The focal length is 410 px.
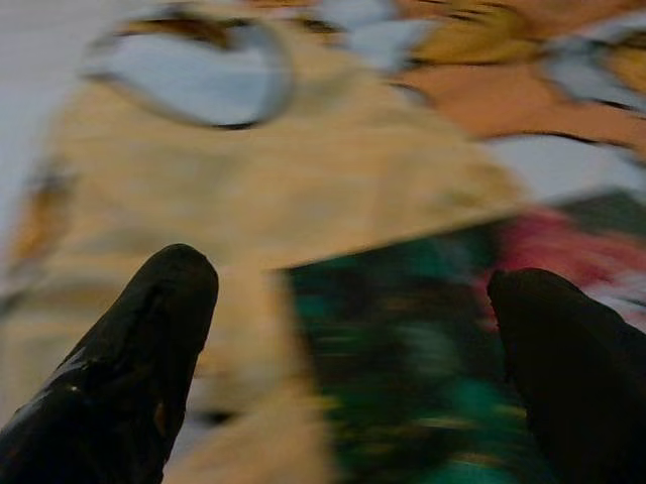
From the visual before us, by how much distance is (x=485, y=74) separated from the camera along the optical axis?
1.118 feet

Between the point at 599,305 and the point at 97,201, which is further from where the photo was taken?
the point at 97,201

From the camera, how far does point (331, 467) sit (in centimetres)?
13.8

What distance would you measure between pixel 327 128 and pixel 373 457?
0.647ft

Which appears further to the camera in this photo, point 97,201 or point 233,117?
point 233,117

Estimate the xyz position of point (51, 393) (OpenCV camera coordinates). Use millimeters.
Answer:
(-36, 21, 55)

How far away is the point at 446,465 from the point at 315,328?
0.224 feet

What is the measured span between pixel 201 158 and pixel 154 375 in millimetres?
197

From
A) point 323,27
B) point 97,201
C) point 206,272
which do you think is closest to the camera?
point 206,272

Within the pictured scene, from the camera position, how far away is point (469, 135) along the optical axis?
0.938 ft

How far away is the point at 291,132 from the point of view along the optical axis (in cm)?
27.1

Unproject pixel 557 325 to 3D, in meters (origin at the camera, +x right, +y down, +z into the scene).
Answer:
(0.044, 0.016, 0.077)

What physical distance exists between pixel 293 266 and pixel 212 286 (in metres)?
0.101

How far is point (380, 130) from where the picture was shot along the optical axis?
261mm

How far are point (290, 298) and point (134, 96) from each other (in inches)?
6.68

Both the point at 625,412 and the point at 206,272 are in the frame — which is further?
the point at 206,272

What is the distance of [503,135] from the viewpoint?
0.281 meters

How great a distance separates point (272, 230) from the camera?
21.4 cm

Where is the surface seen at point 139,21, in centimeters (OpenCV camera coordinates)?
(-14.0, -16.7, 31.6)

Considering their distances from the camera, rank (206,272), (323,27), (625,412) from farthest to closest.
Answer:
(323,27)
(206,272)
(625,412)

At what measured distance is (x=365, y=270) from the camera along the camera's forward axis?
0.189 meters

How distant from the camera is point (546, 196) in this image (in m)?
0.232

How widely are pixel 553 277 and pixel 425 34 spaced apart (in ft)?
1.182
